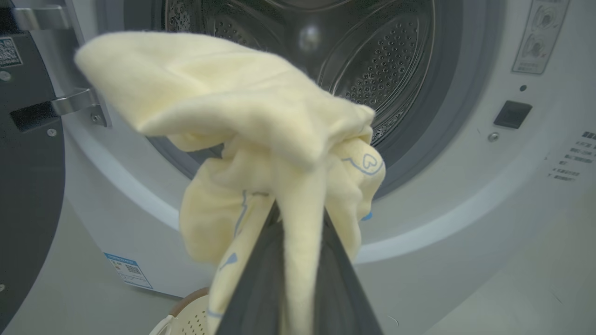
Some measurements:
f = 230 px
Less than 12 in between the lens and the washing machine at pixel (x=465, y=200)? Yes
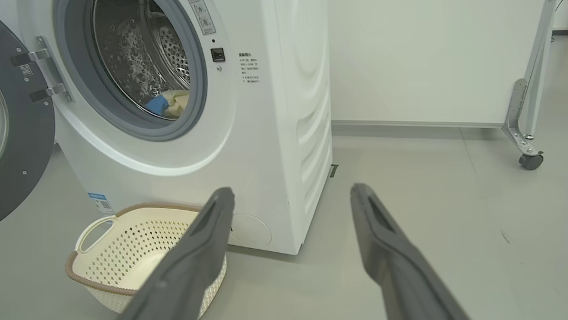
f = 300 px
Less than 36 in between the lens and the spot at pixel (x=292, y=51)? Yes
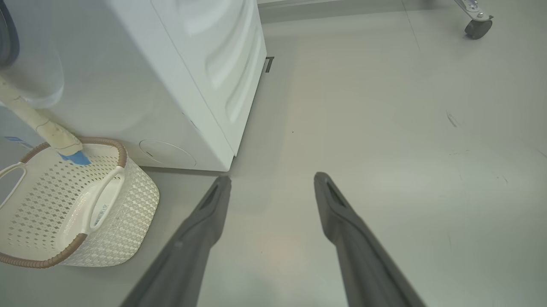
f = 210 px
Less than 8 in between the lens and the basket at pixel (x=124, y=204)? No
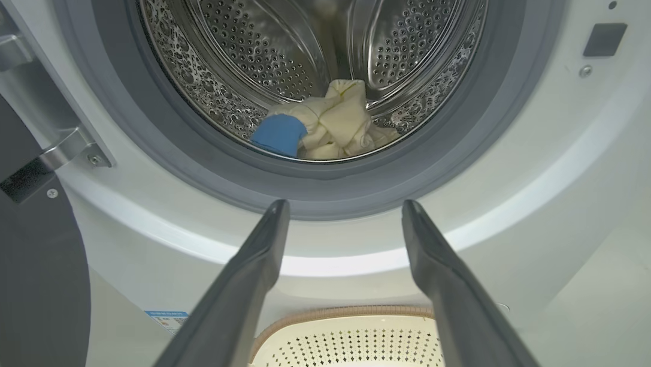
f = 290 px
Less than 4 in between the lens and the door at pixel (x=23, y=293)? No
